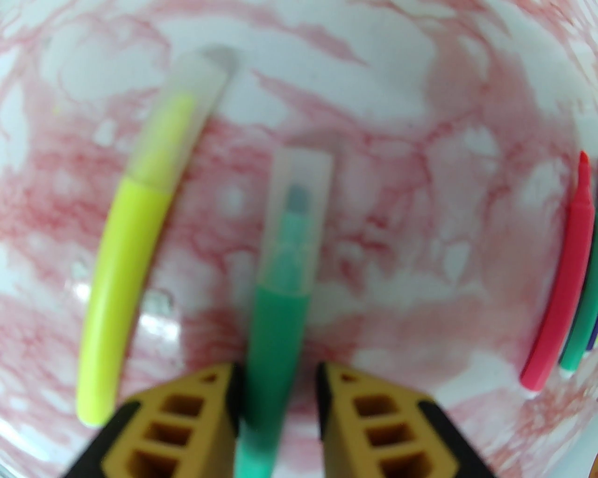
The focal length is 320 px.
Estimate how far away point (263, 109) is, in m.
0.083
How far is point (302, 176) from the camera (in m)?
0.079
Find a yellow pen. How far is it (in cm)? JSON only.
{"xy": [121, 260], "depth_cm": 7.4}
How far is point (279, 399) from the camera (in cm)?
8.1
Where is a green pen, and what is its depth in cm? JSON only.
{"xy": [275, 336], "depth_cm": 7.8}
